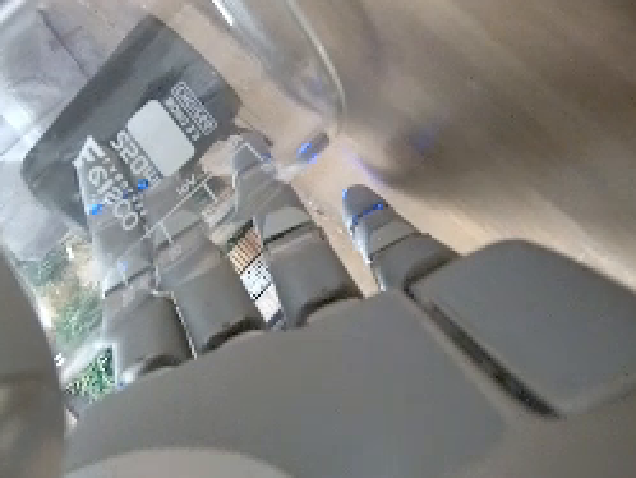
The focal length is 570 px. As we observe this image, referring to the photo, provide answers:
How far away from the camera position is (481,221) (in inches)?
6.59

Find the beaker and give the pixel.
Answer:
(187, 1)

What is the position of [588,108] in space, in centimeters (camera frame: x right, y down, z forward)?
(3.8, -1.7, 8.8)

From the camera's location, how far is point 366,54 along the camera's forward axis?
0.125 metres

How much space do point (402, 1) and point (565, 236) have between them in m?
0.064

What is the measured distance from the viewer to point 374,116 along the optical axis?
158 mm

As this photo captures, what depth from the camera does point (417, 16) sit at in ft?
0.320

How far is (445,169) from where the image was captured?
6.05 inches

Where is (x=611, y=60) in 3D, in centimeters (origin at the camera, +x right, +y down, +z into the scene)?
(3.5, -2.0, 7.5)

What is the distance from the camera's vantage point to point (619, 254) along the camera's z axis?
0.122 m

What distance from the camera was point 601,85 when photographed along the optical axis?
0.081m

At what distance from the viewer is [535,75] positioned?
0.089m

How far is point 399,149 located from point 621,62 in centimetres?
9.3
